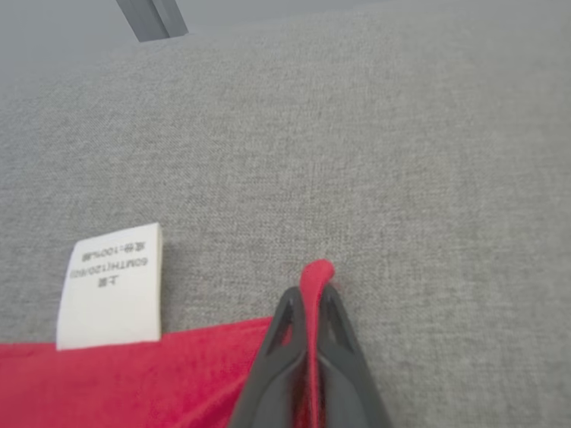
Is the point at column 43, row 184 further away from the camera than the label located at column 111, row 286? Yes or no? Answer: yes
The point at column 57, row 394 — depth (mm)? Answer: 85mm
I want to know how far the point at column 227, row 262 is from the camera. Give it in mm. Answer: 98mm
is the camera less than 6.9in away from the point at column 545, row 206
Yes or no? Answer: yes
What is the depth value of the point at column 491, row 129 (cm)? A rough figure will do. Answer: 11cm
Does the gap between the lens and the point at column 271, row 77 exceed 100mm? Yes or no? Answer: yes
